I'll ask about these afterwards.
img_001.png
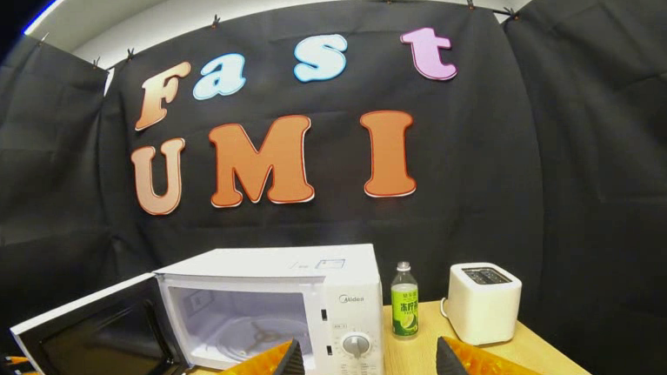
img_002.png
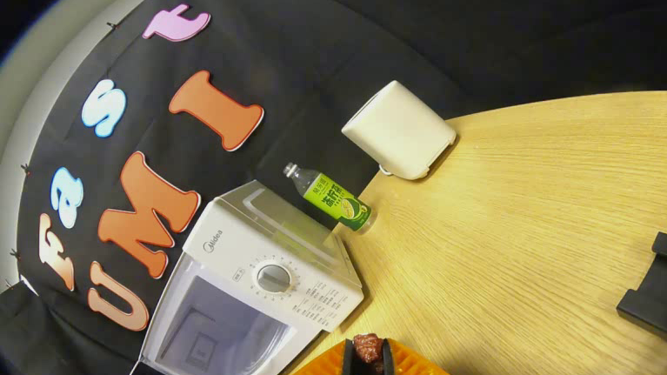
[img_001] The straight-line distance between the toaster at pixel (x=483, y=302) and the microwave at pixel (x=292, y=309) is 0.474 m.
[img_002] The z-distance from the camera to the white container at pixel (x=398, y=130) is 0.439 m.
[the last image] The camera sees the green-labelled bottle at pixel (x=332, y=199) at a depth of 0.535 m.
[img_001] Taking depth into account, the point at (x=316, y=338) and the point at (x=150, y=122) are 1.166 m apart.
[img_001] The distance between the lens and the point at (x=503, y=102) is 0.891 m.
